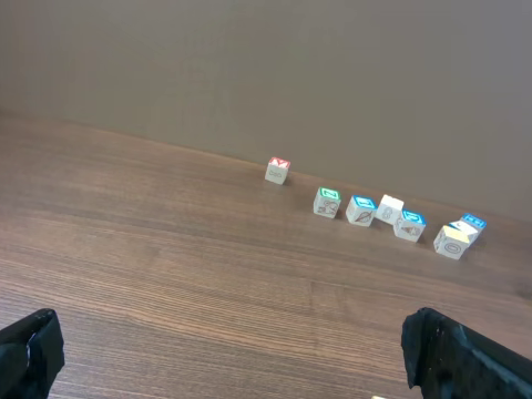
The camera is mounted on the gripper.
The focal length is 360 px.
How far does the bird block at pixel column 328, row 198 lie from the point of view of this shot, in mm? Answer: 500 mm
How far laterally do the gripper fingers have to travel to be aligned with the bird block at pixel column 328, row 198, in mm? Answer: right by 123 mm
